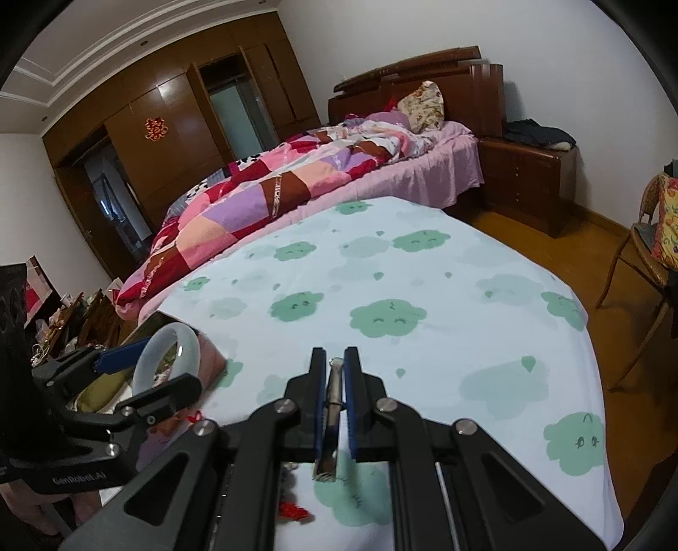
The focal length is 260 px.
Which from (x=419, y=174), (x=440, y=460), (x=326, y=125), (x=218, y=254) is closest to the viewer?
(x=440, y=460)

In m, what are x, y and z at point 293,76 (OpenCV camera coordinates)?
(-0.515, -2.870, 2.597)

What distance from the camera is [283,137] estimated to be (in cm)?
294.3

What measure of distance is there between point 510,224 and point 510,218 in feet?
0.195

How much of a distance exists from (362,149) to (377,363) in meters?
1.206

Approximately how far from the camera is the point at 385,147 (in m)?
1.117

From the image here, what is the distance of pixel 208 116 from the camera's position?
2.351 meters

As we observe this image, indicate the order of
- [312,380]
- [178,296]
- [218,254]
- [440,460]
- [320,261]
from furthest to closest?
[218,254], [178,296], [320,261], [312,380], [440,460]

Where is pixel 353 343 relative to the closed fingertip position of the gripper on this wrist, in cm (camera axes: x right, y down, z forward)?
(1.8, 1.2, 9.9)

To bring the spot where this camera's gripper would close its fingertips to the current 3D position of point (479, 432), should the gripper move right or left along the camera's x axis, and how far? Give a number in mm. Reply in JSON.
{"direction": "right", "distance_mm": 42}

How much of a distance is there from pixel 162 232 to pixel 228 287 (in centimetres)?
132.1

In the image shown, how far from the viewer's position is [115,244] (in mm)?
2790

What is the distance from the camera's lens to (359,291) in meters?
0.274

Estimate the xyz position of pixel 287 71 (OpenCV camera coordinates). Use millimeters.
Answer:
(-584, -2908, 2524)

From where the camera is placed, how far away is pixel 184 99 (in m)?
2.149

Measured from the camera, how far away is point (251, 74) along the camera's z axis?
2189 mm

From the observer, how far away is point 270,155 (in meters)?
1.231

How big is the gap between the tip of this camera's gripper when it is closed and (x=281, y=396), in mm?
108

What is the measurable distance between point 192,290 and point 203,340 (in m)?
0.205

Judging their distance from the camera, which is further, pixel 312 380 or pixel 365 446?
pixel 312 380

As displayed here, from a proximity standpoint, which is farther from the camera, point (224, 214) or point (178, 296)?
point (224, 214)

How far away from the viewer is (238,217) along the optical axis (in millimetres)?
916

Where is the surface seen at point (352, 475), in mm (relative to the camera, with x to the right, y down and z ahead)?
(14, 122, 138)

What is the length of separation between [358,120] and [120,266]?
11.430 feet

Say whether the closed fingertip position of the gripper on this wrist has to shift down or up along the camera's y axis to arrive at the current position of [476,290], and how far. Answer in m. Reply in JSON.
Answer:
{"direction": "up", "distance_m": 0.036}

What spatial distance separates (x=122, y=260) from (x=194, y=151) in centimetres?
188.1
